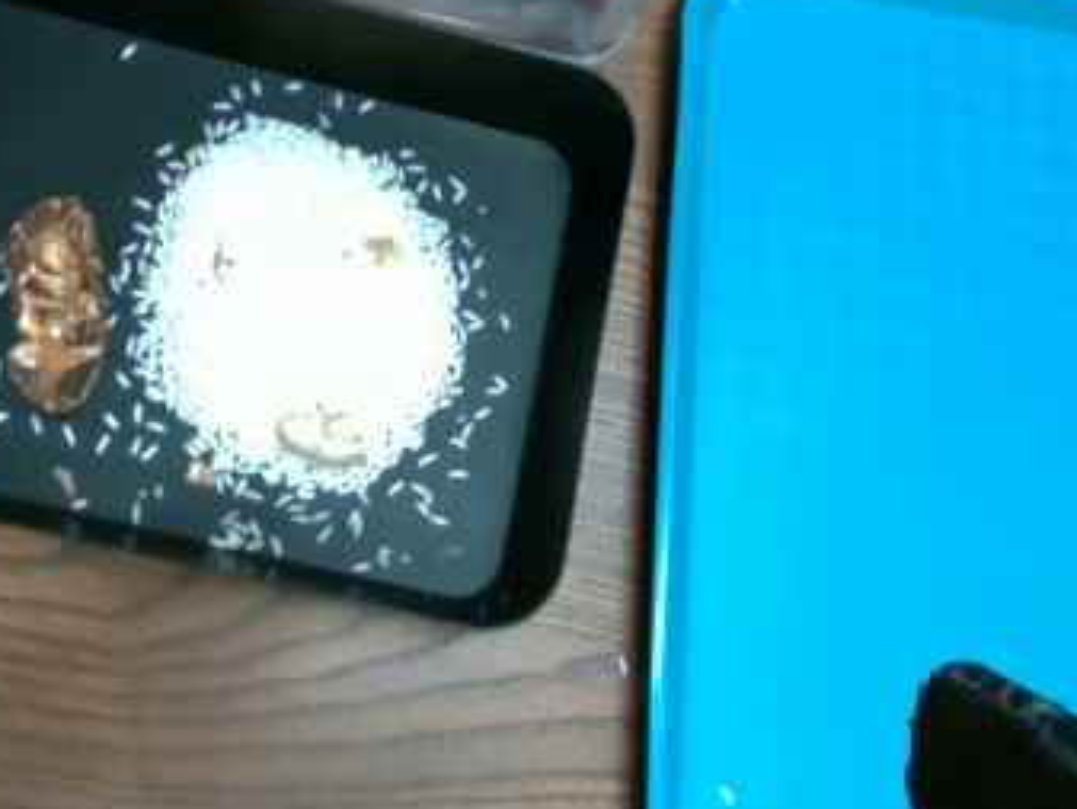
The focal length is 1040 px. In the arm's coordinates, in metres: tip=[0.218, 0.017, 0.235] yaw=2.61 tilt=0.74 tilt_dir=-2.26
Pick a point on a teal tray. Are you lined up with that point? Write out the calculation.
Teal tray: pixel (1053, 439)
Where the gripper would land, going straight down: (307, 643)
Offset right in the picture ≈ 0.268 m
Offset up in the picture ≈ 0.073 m
Picture right, in the arm's axes = (cos(yaw), sin(yaw)) = (cos(2.61), sin(2.61)) = (-0.862, 0.507)
Picture up, in the arm's axes = (-sin(yaw), cos(yaw)) = (-0.507, -0.862)
Move = offset right × picture right + offset up × picture up = 0.268 × (-0.862, 0.507) + 0.073 × (-0.507, -0.862) = (-0.268, 0.073) m
Target = tip + move = (0.218, 0.017) + (-0.268, 0.073) = (-0.050, 0.090) m
Length of the move = √((-0.268)² + 0.073²) = 0.278 m
Lined up (within 0.02 m)? 0.278 ≥ 0.02, so no
